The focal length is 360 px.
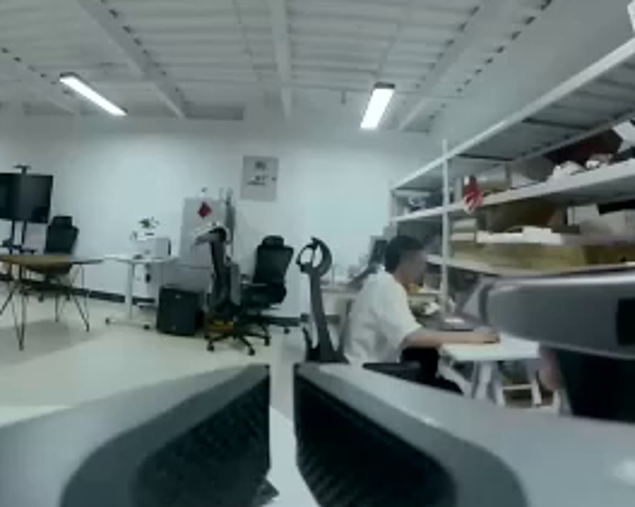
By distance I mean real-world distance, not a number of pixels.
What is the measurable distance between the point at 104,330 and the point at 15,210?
2.605 meters

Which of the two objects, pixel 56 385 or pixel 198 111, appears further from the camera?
pixel 198 111

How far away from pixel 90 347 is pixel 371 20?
145.18 inches

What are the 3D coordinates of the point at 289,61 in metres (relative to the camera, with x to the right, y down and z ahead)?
(-0.255, -1.931, 3.337)

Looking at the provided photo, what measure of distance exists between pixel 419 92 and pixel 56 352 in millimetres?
4395

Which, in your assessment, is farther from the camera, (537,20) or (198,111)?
(198,111)

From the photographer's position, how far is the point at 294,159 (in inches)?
180.42

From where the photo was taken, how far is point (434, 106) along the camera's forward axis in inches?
172.67

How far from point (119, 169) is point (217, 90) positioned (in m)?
1.795

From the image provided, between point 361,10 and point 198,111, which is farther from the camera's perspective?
point 198,111

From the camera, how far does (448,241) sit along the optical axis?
2.800 m

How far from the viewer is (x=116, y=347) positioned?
3.000 m

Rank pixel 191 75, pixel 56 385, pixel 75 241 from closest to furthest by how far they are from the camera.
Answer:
pixel 56 385 → pixel 191 75 → pixel 75 241

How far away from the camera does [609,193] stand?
1.557 m

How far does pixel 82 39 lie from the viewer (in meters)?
2.754

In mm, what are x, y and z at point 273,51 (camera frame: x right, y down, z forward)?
(-406, -1940, 3150)

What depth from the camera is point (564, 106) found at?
163.7cm

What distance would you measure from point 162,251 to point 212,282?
3.186 ft

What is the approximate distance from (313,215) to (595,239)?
336.5 centimetres

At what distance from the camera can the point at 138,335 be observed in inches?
133.41

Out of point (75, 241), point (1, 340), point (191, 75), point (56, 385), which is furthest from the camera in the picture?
point (75, 241)

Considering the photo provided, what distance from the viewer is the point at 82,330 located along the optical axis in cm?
320.4

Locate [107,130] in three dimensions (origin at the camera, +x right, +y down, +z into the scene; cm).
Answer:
(-298.8, -168.4, 447.2)
